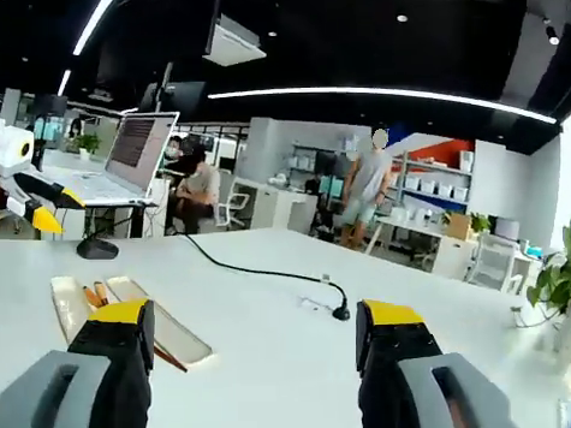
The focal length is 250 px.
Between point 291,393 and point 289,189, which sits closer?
point 291,393

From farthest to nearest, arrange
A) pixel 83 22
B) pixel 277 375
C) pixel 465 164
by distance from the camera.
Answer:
pixel 465 164
pixel 83 22
pixel 277 375

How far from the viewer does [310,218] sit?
3.968 metres

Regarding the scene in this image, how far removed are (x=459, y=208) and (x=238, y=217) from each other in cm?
370.1

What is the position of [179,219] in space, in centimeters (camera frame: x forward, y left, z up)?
(222.4, 98.1, -6.3)

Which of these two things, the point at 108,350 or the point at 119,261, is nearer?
the point at 108,350

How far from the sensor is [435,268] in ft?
7.276

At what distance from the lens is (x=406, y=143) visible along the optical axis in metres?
4.325

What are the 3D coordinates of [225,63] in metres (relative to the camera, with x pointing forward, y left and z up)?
(3.077, 0.816, 2.143)

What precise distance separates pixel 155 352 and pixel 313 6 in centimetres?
294.7

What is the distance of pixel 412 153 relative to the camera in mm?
4249

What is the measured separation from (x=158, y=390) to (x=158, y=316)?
15.3 cm

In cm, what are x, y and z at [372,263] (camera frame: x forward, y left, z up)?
(88.8, -32.0, -18.7)

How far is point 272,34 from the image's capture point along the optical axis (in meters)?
2.351

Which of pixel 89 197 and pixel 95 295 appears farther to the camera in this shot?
pixel 89 197

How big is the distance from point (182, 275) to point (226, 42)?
9.847 ft

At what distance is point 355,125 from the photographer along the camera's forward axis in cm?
464.5

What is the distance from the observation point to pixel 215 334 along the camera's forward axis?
1.124ft

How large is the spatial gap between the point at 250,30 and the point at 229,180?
196.5cm

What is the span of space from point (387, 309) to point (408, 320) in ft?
0.039

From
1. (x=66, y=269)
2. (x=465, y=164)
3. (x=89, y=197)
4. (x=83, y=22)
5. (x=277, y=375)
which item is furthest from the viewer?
(x=465, y=164)

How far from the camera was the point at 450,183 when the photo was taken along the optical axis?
12.507 feet

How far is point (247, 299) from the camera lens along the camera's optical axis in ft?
1.572
